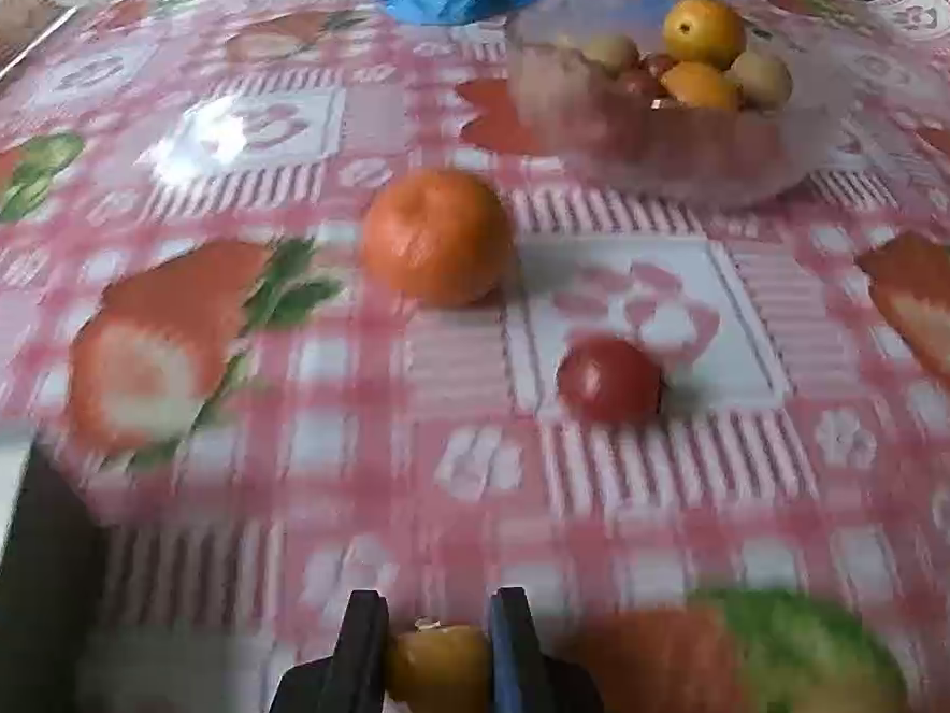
Prompt: How far is the small yellow fruit at pixel [703, 31] from me, looking through this camera? Write numbers in words.
Response: Twenty-one centimetres.

Prompt: What's the distance from my viewpoint to the red fruit at pixel [607, 381]? Write numbers in words.
Response: Fifteen centimetres.

Prompt: Confirm or deny: the red fruit at pixel [607, 381] is wider than 4 centimetres. Return a boolean.
Response: False

